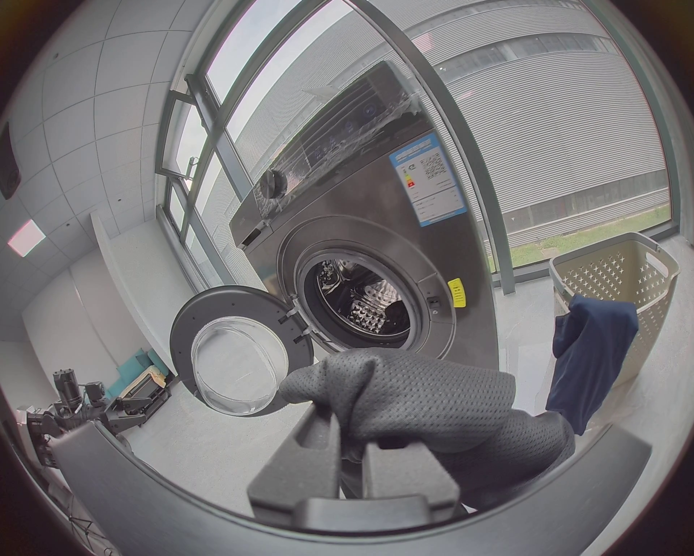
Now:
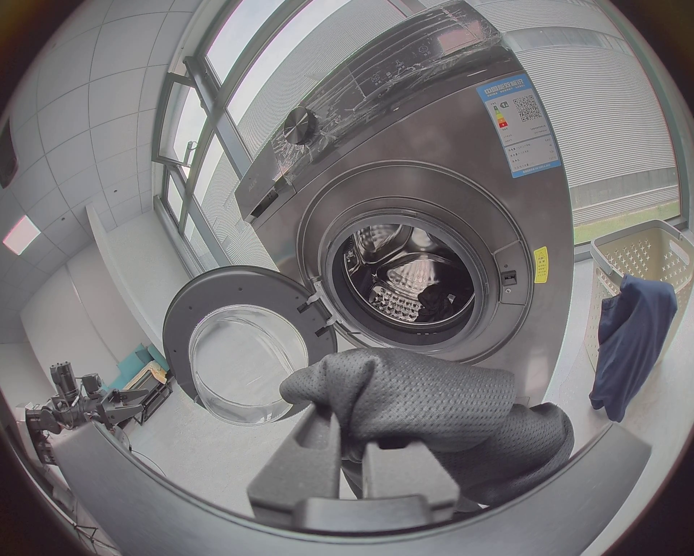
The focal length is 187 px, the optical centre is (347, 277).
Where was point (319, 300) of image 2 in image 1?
[297, 313]
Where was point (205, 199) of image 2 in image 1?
[205, 210]
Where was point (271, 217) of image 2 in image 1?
[257, 247]
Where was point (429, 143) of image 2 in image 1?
[359, 202]
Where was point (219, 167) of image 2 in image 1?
[218, 182]
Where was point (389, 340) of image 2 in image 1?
[354, 347]
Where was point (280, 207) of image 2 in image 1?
[263, 240]
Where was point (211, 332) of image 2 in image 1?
[210, 338]
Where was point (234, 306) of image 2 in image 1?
[228, 317]
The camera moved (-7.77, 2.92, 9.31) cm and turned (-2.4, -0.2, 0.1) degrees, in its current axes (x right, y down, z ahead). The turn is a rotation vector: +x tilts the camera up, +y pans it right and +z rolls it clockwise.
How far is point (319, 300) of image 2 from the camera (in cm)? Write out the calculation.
Same point in image 1: (297, 313)
Lens distortion: small
Corrected for the turn = (297, 313) rotated by (2.4, 0.2, -0.1) degrees = (298, 305)
Parallax in x = 298 − 319 = -21 px
Pixels from centre = 298 − 347 = -49 px
Depth = (focal length × move right − pixels from centre × move ahead) ÷ parallax = (187 × (-7.77) − (-49) × 9.31) ÷ (-21) = (-1452.99 − (-456.19)) ÷ (-21) = -996.8 ÷ (-21) = 47.5 cm
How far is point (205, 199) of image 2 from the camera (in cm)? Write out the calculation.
Same point in image 1: (205, 210)
Lens distortion: too large to triangulate
Estimated depth ≈ 188.8 cm
